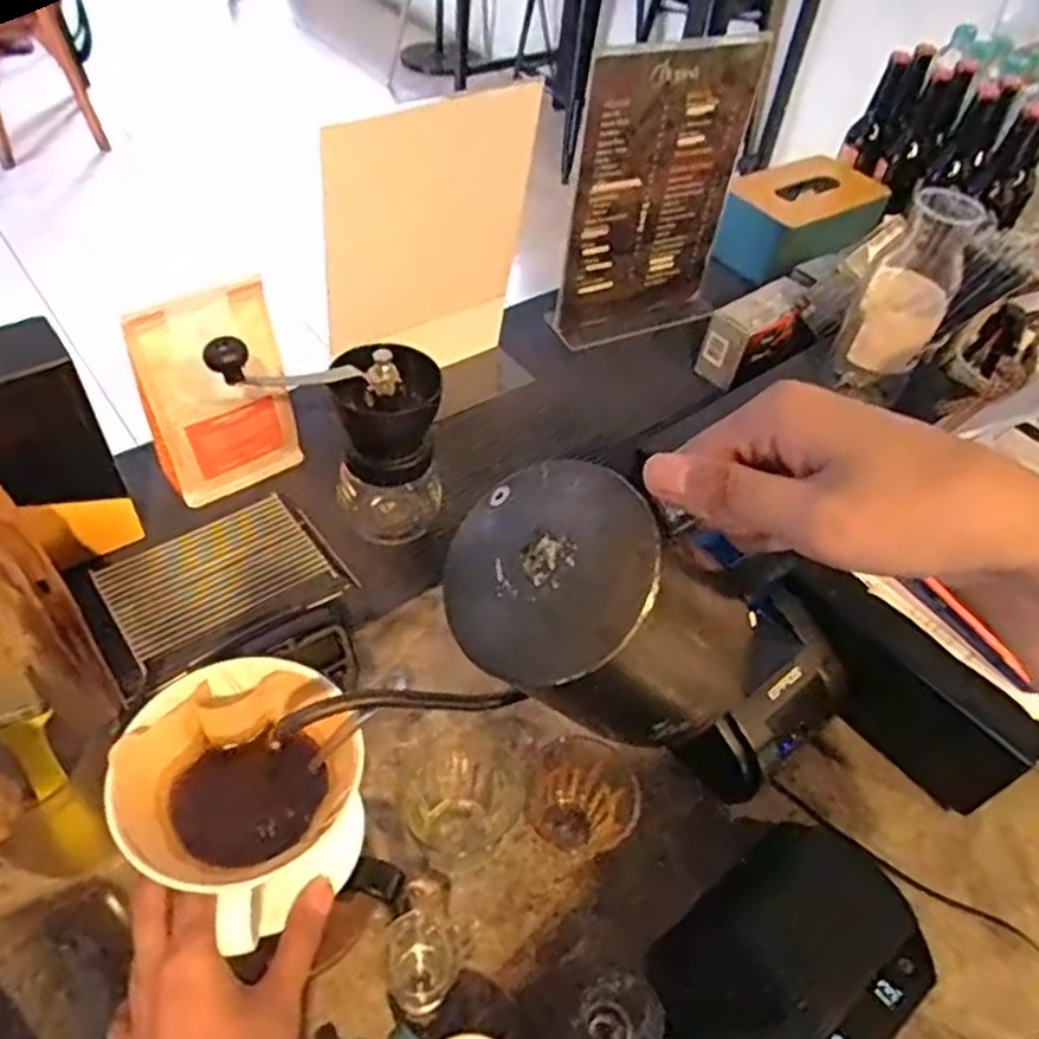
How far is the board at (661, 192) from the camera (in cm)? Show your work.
Endpoints: (685, 39), (639, 335)
True span: about 33.3 cm
Apparent span = sqrt((685 - 639)^2 + (335 - 39)^2) = 300 px
Focal length: about 790 px
Depth = focal length * true span / apparent span = 790 * 33.3 / 300 = 87.7 cm
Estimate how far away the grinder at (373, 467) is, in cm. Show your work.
Endpoints: (226, 336), (412, 541)
True span: about 22.5 cm
Apparent span = sqrt((412 - 226)^2 + (541 - 336)^2) = 277 px
Depth = focal length * true span / apparent span = 790 * 22.5 / 277 = 64.2 cm
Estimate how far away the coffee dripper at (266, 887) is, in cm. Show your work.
Endpoints: (236, 658), (234, 957)
True span: about 15.4 cm
Apparent span = sqrt((236 - 234)^2 + (957 - 658)^2) = 299 px
Depth = focal length * true span / apparent span = 790 * 15.4 / 299 = 40.7 cm
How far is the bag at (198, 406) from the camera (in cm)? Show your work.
Endpoints: (190, 293), (242, 490)
True span: about 17.7 cm
Apparent span = sqrt((242 - 190)^2 + (490 - 293)^2) = 204 px
Depth = focal length * true span / apparent span = 790 * 17.7 / 204 = 68.5 cm
